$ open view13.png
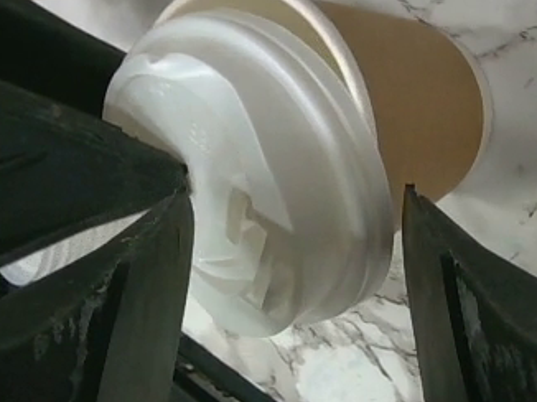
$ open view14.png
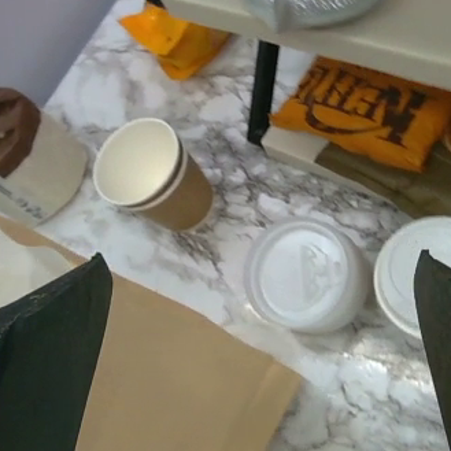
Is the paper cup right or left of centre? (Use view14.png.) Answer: left
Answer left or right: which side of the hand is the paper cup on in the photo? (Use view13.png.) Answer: right
